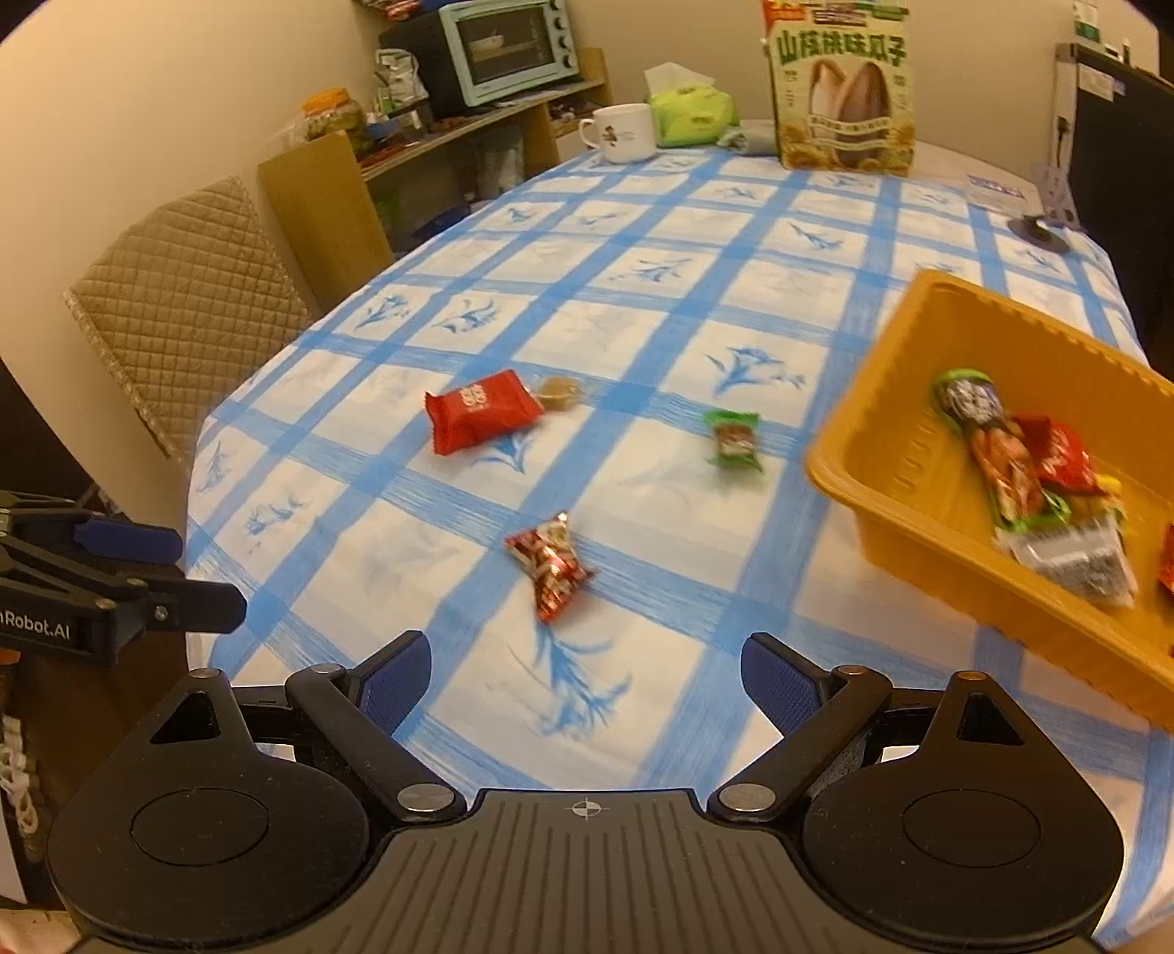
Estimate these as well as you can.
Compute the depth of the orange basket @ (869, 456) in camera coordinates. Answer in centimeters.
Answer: 21.8 cm
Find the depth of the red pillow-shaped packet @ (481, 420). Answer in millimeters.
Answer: 320 mm
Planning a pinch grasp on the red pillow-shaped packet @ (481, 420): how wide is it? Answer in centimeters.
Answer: 3.8 cm
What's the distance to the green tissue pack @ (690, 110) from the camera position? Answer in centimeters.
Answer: 67.6 cm
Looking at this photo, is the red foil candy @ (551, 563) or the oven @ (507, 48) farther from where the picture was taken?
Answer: The oven
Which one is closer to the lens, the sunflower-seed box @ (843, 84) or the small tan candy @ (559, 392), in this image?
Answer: The small tan candy
